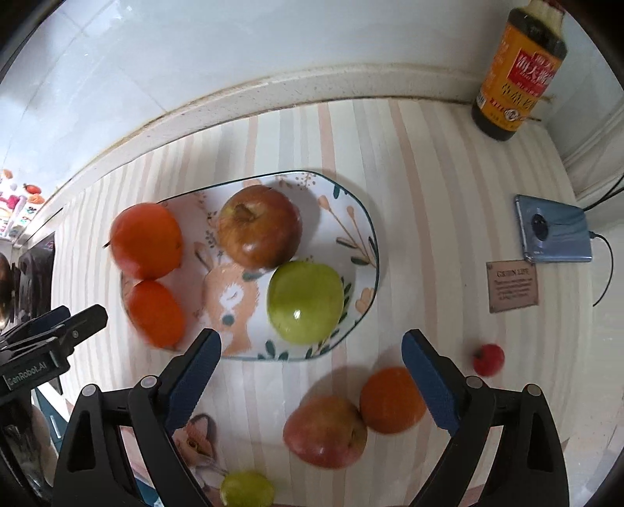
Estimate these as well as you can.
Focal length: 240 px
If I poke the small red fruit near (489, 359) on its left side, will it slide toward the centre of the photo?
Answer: no
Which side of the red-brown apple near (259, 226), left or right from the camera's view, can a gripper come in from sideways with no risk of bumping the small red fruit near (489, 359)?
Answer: left
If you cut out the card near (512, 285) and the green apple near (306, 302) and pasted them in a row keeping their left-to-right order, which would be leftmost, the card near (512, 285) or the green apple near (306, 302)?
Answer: the green apple
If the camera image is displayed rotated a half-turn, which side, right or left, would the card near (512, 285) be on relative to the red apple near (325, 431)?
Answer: left
